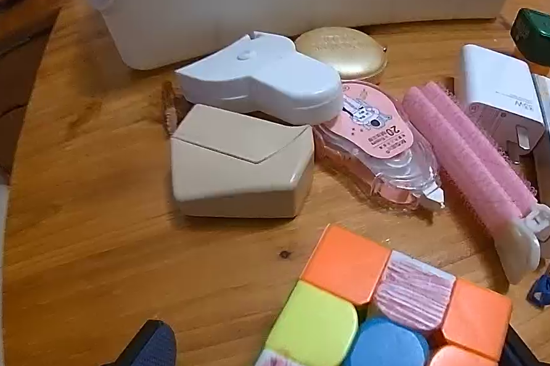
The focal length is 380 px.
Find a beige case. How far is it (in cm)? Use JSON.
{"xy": [235, 165], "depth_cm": 14.0}
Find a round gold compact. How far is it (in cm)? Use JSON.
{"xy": [348, 51], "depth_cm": 19.1}
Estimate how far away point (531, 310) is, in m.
0.141
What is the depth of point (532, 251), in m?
0.130
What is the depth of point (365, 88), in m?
0.176
